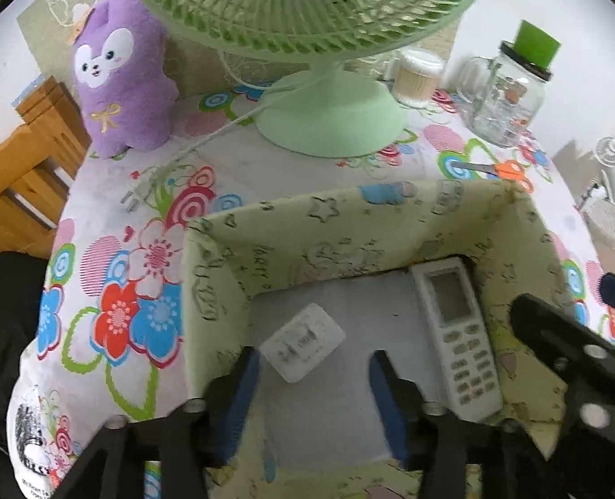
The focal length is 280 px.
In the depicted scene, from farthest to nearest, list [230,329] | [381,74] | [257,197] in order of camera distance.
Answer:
[381,74], [257,197], [230,329]

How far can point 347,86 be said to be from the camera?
288 millimetres

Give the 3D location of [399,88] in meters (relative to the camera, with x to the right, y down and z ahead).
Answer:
(0.118, -0.217, 0.305)

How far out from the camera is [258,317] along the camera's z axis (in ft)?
0.597

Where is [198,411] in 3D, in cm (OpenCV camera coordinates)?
(-3.3, 4.8, 6.7)

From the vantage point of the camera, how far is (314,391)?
16.3cm

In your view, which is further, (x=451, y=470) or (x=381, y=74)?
(x=381, y=74)

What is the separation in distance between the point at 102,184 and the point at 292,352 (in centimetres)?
31.2

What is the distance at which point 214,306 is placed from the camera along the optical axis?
0.375 ft

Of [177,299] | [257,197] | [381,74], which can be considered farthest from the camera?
[381,74]

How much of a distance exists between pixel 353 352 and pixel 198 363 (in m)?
0.114

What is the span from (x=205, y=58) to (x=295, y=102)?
15.5 centimetres

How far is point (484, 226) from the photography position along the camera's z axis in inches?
6.08

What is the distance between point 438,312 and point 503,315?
5.0 centimetres

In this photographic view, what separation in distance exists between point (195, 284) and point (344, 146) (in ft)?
0.699

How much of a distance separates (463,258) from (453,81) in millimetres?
339

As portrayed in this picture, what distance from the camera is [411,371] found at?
16.8cm

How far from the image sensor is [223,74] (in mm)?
313

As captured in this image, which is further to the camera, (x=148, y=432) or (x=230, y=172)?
(x=230, y=172)

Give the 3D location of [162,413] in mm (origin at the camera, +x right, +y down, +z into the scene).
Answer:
(-110, 119, 159)

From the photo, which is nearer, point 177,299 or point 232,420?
point 232,420

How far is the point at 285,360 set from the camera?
132mm

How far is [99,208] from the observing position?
0.247 metres
